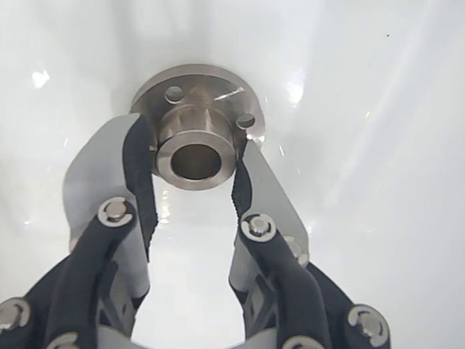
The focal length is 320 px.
[request] Does the width of the round metal flange hub exceed 2 centimeters? Yes or no?
[reply] Yes.
[request] Please report the distance between the lens and the round metal flange hub.
[reply] Roughly 12.1 centimeters.
